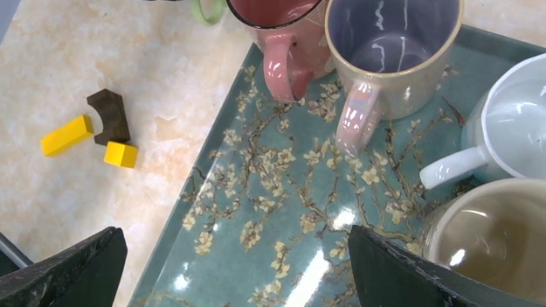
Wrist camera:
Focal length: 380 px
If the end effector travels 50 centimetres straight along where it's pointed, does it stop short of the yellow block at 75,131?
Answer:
no
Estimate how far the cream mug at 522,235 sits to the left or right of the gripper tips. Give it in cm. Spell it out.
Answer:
right by twenty-one centimetres
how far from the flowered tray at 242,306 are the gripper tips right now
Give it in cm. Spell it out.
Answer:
twenty-six centimetres
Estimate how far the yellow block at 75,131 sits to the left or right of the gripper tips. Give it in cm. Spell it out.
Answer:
left by twenty-one centimetres
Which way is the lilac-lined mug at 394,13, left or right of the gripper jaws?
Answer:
right
